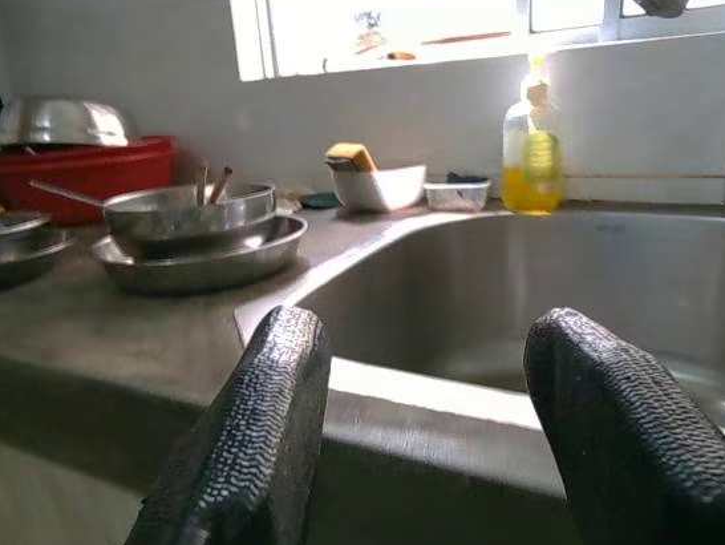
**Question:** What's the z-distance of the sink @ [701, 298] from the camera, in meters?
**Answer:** About 0.572 m.

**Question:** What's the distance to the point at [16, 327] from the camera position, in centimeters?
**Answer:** About 37.9 cm.

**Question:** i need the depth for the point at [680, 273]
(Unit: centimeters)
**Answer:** About 58.1 cm.

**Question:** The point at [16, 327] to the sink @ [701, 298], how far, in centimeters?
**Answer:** About 63.8 cm.

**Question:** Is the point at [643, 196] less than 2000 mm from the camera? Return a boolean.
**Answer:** True

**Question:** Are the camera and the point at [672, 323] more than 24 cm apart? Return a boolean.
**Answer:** True

